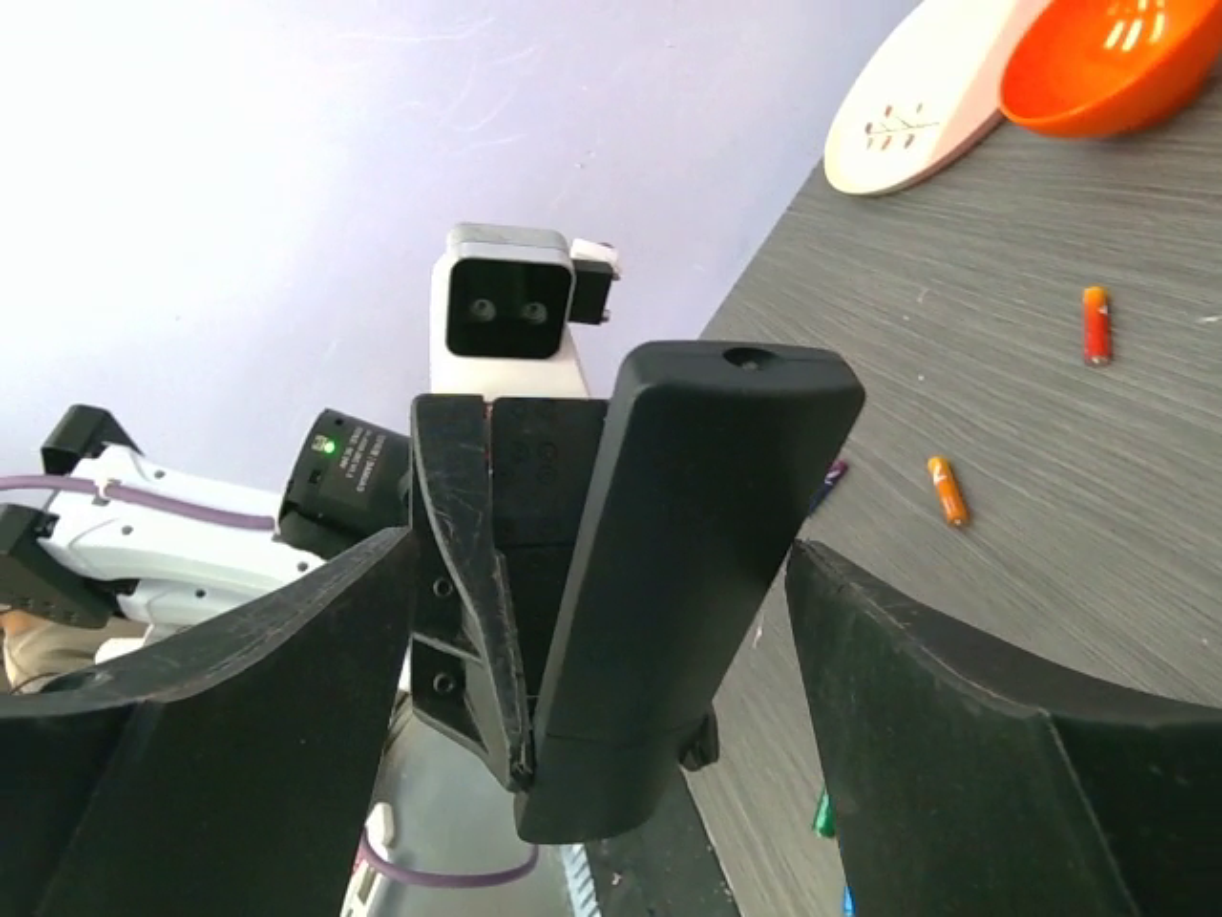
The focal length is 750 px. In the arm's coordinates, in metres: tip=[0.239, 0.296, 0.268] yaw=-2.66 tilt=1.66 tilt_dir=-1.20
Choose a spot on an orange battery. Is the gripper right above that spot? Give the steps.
Orange battery: at (940, 467)
Going straight down, the gripper lands at: (1191, 855)
Offset right in the picture ≈ -0.016 m
Offset up in the picture ≈ 0.199 m
Picture right, in the arm's axes = (cos(yaw), sin(yaw)) = (cos(-2.66), sin(-2.66)) = (-0.886, -0.463)
Picture up, in the arm's axes = (-sin(yaw), cos(yaw)) = (0.463, -0.886)
Move = offset right × picture right + offset up × picture up = -0.016 × (-0.886, -0.463) + 0.199 × (0.463, -0.886) = (0.106, -0.169) m
Target = tip + move = (0.239, 0.296) + (0.106, -0.169) = (0.345, 0.127) m
Distance to move = √(0.106² + (-0.169)²) = 0.199 m
Lined up (within 0.02 m)? 0.199 ≥ 0.02, so no
